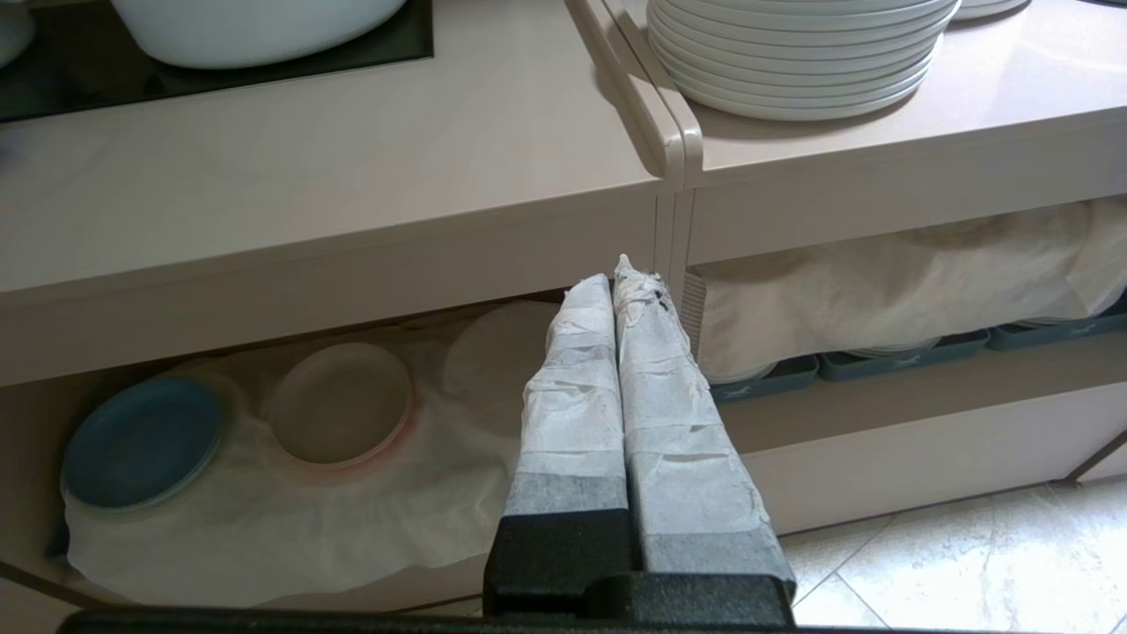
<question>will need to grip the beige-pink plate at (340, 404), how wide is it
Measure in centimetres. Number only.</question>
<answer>19.2</answer>
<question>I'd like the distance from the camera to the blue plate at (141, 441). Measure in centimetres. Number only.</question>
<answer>78.0</answer>
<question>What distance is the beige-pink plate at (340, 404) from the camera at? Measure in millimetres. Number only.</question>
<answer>801</answer>
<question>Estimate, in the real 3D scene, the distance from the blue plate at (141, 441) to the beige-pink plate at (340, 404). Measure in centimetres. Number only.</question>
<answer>27.7</answer>
